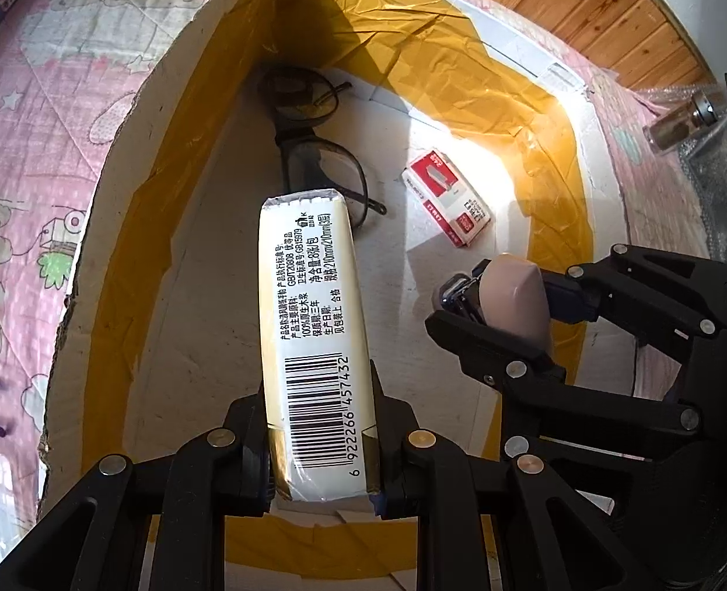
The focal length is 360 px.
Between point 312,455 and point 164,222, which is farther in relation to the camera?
point 164,222

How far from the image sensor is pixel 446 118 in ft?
0.875

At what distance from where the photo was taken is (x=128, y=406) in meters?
0.147

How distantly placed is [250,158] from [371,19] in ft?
0.415

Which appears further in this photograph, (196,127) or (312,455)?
(196,127)

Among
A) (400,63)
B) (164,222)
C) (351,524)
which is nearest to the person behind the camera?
(164,222)

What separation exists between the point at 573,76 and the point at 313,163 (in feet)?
0.659

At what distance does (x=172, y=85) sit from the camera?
0.105 metres

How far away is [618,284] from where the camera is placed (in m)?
0.123

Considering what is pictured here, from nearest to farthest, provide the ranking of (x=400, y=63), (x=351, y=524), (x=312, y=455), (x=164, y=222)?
(x=312, y=455)
(x=164, y=222)
(x=351, y=524)
(x=400, y=63)

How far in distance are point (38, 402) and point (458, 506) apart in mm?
231

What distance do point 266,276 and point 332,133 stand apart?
18.9 centimetres

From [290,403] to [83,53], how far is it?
0.331 meters

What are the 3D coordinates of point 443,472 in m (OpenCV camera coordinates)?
(0.018, 0.038, 0.070)

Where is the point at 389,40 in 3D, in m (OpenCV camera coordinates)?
(0.023, -0.171, 0.200)

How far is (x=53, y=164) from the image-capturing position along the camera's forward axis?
0.167 meters

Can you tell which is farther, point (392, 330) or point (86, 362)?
point (392, 330)

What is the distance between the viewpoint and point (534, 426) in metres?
0.095

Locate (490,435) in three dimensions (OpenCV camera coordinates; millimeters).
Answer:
(96, 103, 242)

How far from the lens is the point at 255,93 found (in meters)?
0.224

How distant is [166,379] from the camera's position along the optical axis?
17.8cm

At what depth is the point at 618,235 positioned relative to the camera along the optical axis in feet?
0.539

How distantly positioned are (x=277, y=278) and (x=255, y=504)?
57mm
